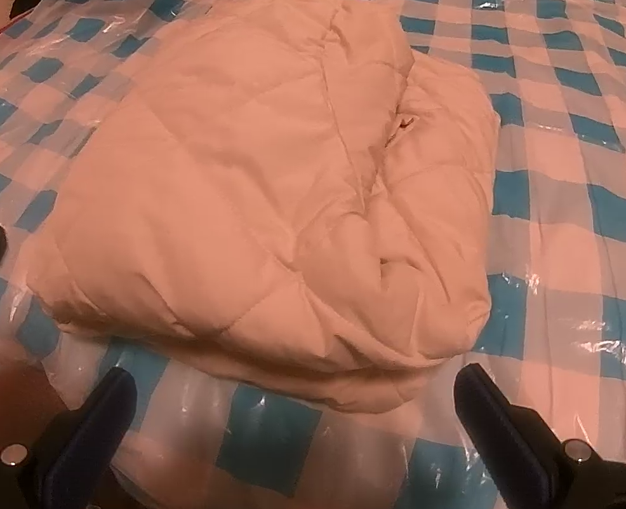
lens-to-point <566, 293> distance: 21.9 cm
camera-to-point <233, 502> distance: 20.0 cm
viewer distance to point <477, 25>: 47.3 cm
relative depth point <522, 161> wrt point <473, 208>: 8.6 cm
point <515, 361> depth: 20.2 cm
point <477, 25> distance from point <522, 161>: 32.0 cm
point <275, 124> depth value: 19.8 cm
point <233, 502> / point <566, 293> distance: 24.9 cm
